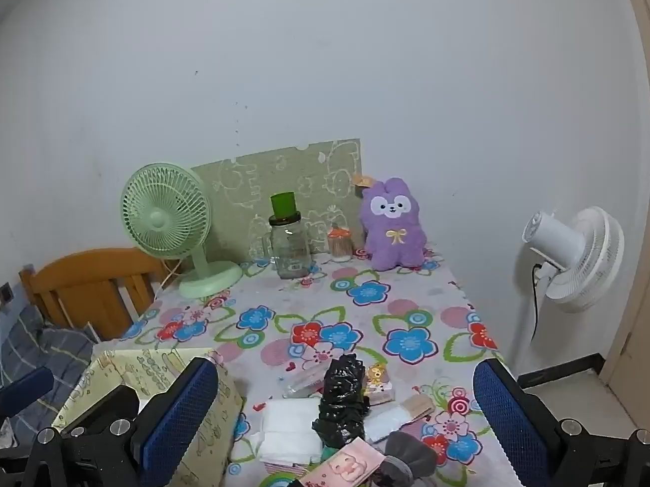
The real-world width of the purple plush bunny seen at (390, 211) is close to five inches.
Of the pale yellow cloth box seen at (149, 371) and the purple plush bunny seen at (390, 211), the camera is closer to the pale yellow cloth box.
